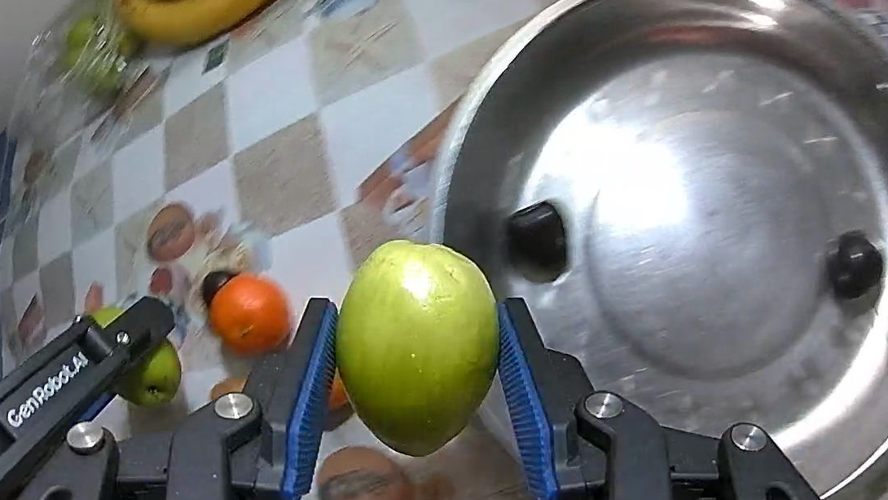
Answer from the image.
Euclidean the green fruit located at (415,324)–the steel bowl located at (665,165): 0.150 m
